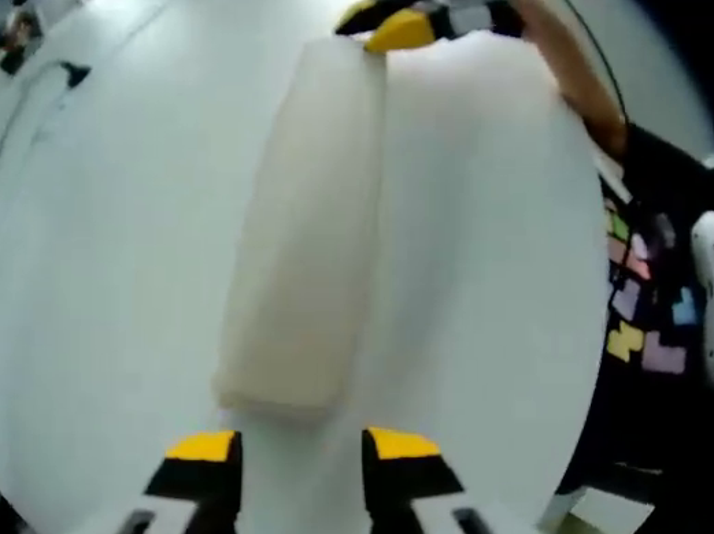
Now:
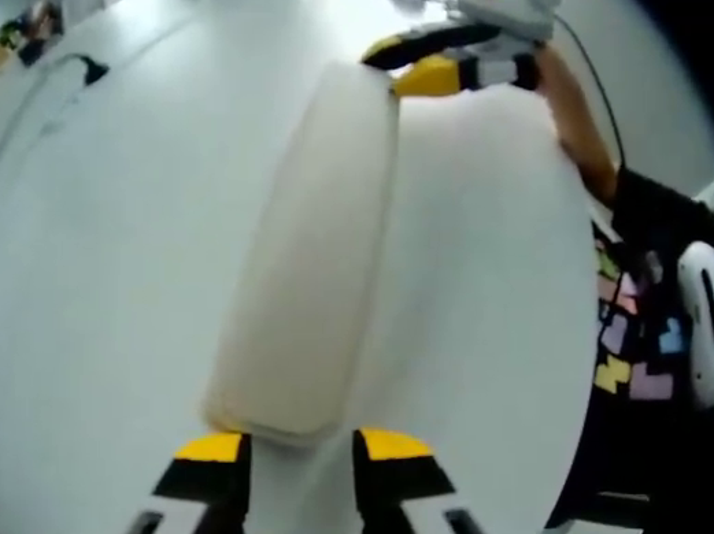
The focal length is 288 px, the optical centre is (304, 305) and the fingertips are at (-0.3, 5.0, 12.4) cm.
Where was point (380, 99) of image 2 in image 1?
[358, 66]
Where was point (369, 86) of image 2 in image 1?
[346, 55]
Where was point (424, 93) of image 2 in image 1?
[400, 47]
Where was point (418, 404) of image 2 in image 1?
[422, 381]
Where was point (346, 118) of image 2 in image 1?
[323, 89]
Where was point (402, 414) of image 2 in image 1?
[406, 391]
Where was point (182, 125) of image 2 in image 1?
[168, 116]
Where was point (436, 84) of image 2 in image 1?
[410, 36]
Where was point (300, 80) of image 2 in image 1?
[282, 54]
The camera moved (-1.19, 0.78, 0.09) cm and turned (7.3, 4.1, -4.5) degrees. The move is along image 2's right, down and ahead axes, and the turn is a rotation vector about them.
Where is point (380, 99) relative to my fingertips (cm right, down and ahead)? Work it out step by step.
In image 1: (358, 66)
Lens distortion: too large to triangulate
Estimated depth ≈ 14.2 cm
Right of the camera ≈ 4.7 cm
Down from the camera ≈ -12.9 cm
Offset = (right, down, depth) - fingertips = (4.7, -12.9, 14.2) - (-0.3, 5.0, 12.4) = (5.0, -17.9, 1.8) cm
Between the fingers? no
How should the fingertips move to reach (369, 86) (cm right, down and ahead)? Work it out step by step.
In image 1: (346, 55)
Lens distortion: too large to triangulate
Estimated depth ≈ 14.4 cm
Right of the camera ≈ 4.2 cm
Down from the camera ≈ -14.2 cm
Offset = (right, down, depth) - fingertips = (4.2, -14.2, 14.4) - (-0.3, 5.0, 12.4) = (4.5, -19.2, 2.0) cm
Between the fingers? no
